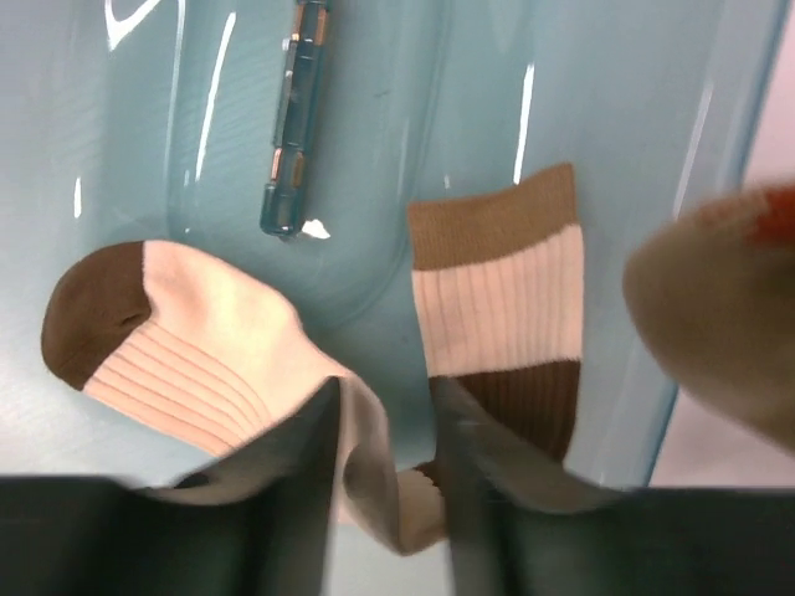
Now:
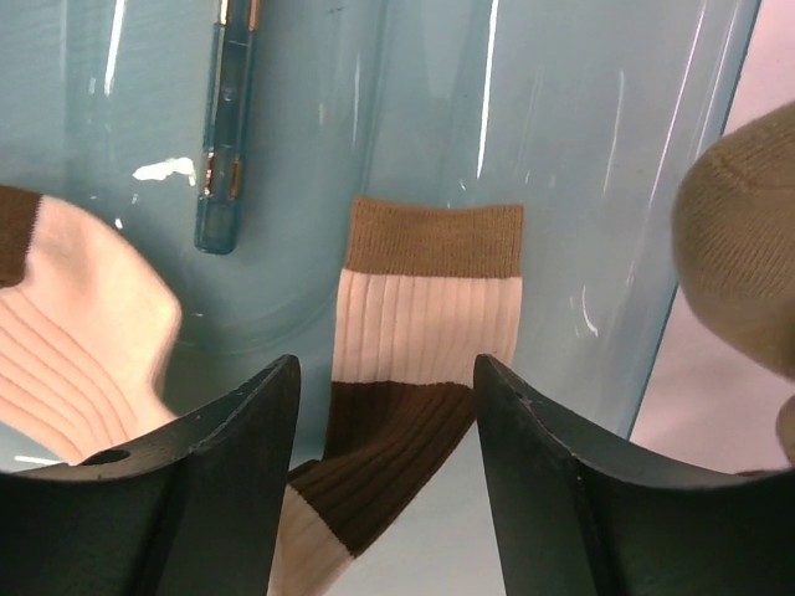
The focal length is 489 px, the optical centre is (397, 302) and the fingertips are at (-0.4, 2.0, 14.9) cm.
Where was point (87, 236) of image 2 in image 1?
[182, 261]
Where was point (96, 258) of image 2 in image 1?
[194, 276]
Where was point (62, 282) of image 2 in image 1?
[177, 304]
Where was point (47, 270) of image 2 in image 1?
[163, 296]
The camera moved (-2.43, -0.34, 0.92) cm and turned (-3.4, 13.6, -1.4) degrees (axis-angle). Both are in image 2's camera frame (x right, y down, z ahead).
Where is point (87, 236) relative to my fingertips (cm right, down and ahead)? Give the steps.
Match in image 1: (182, 261)
Lens distortion: small
Without the rotation = (182, 261) rotated by (3.4, -13.6, 1.4) degrees = (23, 215)
Disparity in x = 23 - 87 = -64 px
Pixels from centre = 23 - 397 = -374 px
Depth = (focal length × move right - pixels from centre × move ahead) / disparity = (489 × (-2.43) - (-374) × 0.92) / (-64) = (-1188.27 - (-344.08)) / (-64) = -844.19 / (-64) = 13.2 cm
Right of the camera = (x - centre x) × depth / focal length = (87 - 397) × 13.2 / 489 = -8.4 cm
Down from the camera = (y - centre y) × depth / focal length = (236 - 302) × 13.2 / 489 = -1.8 cm
Offset = (right, down, depth) - fingertips = (-8.4, -1.8, 13.2) - (-0.4, 2.0, 14.9) = (-8.0, -3.8, -1.7) cm
Is that point where the fingertips would close? no
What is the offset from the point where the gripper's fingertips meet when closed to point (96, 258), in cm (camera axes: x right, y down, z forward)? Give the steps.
Match in image 1: (194, 276)
Lens distortion: small
Without the rotation = (194, 276) rotated by (3.4, -13.6, 1.4) degrees = (39, 233)
Disparity in x = 39 - 96 = -57 px
Pixels from centre = 39 - 397 = -358 px
Depth = (focal length × move right - pixels from centre × move ahead) / disparity = (489 × (-2.43) - (-358) × 0.92) / (-57) = (-1188.27 - (-329.36)) / (-57) = -858.91 / (-57) = 15.1 cm
Right of the camera = (x - centre x) × depth / focal length = (96 - 397) × 15.1 / 489 = -9.3 cm
Down from the camera = (y - centre y) × depth / focal length = (258 - 302) × 15.1 / 489 = -1.4 cm
Offset = (right, down, depth) - fingertips = (-9.3, -1.4, 15.1) - (-0.4, 2.0, 14.9) = (-8.9, -3.4, 0.2) cm
Is that point where the fingertips would close? no
